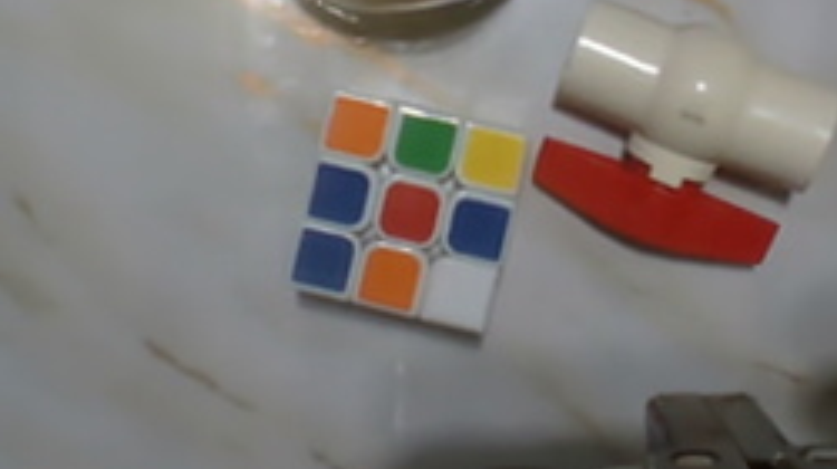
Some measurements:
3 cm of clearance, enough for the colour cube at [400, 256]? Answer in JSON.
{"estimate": false}
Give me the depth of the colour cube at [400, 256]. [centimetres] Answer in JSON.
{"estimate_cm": 40.0}
